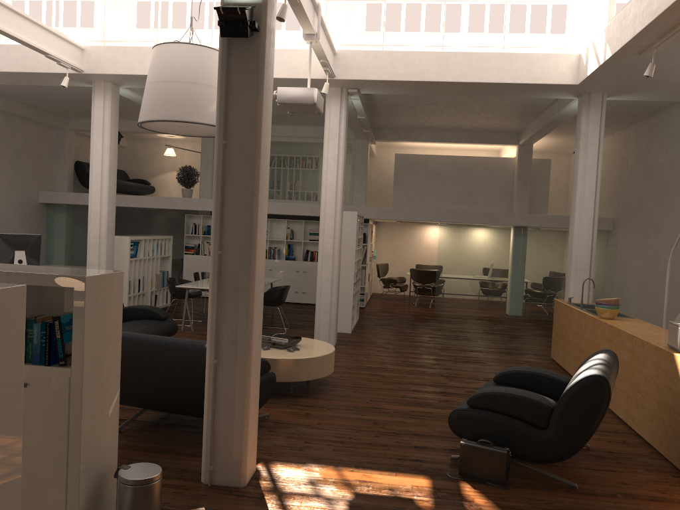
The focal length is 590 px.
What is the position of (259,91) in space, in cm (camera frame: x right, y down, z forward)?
(-68, -140, 503)

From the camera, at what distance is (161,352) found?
5887mm

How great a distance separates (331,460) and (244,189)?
112 inches

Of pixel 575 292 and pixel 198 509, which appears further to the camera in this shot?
pixel 575 292

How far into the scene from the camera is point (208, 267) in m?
17.8

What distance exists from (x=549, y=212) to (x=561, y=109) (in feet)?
29.8

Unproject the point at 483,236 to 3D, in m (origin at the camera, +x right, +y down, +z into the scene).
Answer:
(4.09, -0.54, 16.81)

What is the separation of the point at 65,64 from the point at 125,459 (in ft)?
25.4

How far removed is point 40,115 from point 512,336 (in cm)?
1454

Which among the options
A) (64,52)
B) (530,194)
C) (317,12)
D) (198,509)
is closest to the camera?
(198,509)

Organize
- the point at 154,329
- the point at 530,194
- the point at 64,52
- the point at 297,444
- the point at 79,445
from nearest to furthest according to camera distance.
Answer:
the point at 79,445
the point at 297,444
the point at 154,329
the point at 64,52
the point at 530,194

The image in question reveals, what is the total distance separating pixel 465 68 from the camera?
33.7ft

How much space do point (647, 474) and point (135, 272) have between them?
35.4 feet

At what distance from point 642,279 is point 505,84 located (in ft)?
21.4

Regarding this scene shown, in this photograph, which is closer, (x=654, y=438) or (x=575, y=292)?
(x=654, y=438)

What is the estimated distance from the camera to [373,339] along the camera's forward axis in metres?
12.5

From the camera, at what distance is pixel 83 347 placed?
4023 mm

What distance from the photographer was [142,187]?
830 inches

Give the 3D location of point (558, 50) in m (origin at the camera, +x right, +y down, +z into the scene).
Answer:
(4.12, -3.86, 11.13)

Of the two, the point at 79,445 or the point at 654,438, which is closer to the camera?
the point at 79,445

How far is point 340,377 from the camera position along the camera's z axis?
9.19 metres

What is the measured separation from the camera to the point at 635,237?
14.4m

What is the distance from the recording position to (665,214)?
1280 cm
